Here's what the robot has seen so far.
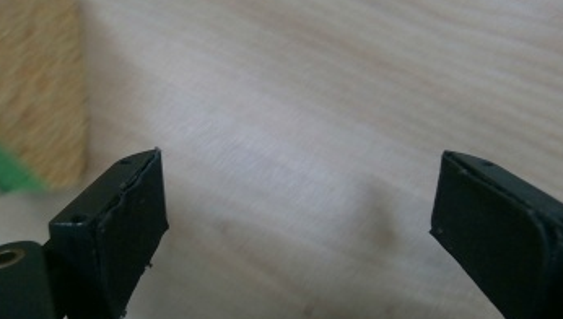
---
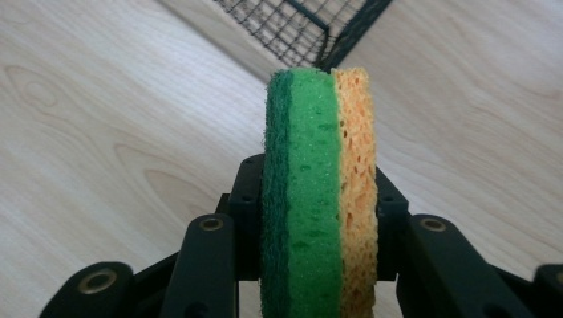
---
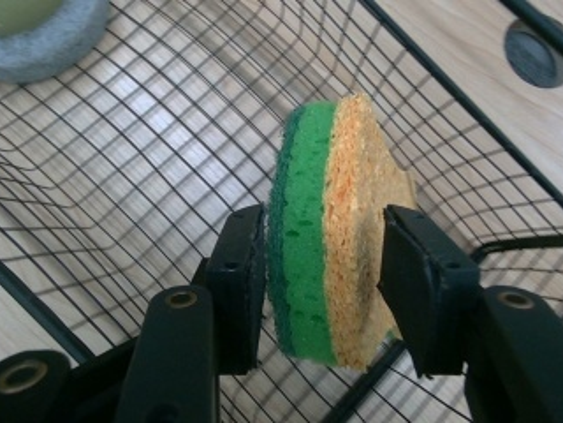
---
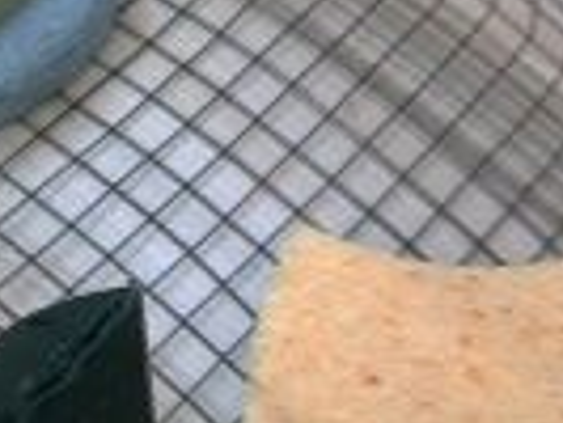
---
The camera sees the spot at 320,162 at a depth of 24.1 cm.
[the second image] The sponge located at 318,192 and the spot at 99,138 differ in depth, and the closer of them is the sponge located at 318,192.
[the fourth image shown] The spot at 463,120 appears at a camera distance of 24.1 cm.
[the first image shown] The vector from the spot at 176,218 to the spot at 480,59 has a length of 12.8 cm.
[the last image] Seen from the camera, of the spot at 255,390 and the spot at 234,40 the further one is the spot at 234,40.
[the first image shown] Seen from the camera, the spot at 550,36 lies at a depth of 14.4 cm.
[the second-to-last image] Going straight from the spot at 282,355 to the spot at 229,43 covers 16.4 cm.
